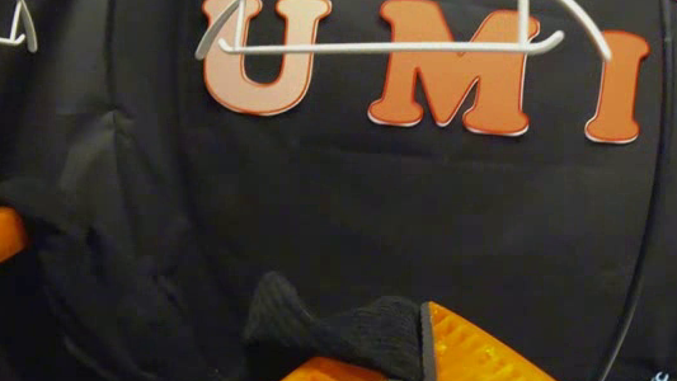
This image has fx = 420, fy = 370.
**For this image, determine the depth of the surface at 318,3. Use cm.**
Close to 85.3 centimetres.

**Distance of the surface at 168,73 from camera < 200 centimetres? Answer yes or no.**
Yes

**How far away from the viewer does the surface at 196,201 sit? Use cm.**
96.3 centimetres, roughly.

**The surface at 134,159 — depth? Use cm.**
91.9 centimetres or so.

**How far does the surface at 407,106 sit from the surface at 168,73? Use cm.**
59.7 centimetres

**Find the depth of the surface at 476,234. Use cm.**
About 89.6 centimetres from the camera.

